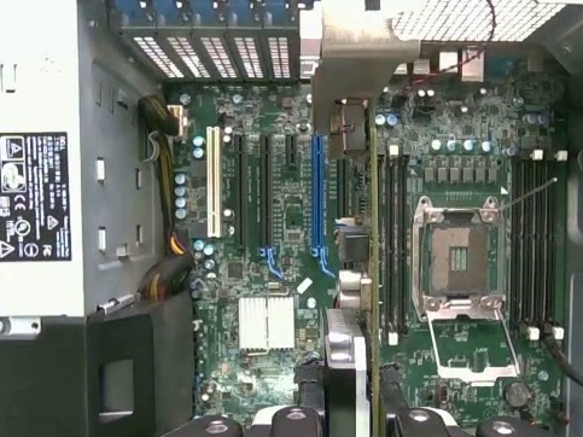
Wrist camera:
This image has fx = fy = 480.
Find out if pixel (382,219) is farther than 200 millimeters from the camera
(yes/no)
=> Yes.
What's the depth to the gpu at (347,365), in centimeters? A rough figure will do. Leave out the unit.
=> 13
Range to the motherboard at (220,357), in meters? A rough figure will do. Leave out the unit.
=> 0.38
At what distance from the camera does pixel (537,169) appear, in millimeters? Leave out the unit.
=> 375
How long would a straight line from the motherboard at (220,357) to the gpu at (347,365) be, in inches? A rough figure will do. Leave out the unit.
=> 11
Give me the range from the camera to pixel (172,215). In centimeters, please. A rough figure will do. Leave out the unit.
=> 38
